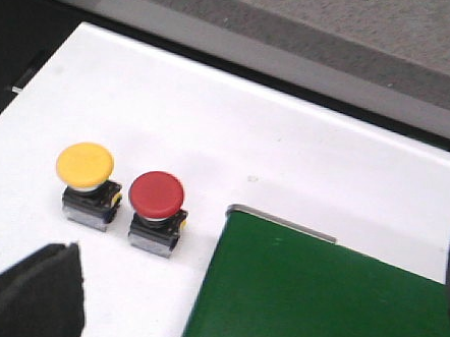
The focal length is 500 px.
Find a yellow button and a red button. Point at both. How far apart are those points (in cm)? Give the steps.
Yellow button: pixel (86, 163), depth: about 35.5 cm
Red button: pixel (156, 193), depth: about 35.1 cm
Gap in the image plane: about 5.5 cm
Depth gap = 35.5 - 35.1 = 0.4 cm
Total distance = sqrt(gap in the image plane^2 + depth gap^2) = sqrt(5.5^2 + 0.4^2) = 5.5 cm
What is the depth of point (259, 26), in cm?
47.0
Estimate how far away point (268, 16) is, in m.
0.455
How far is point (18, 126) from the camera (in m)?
0.444
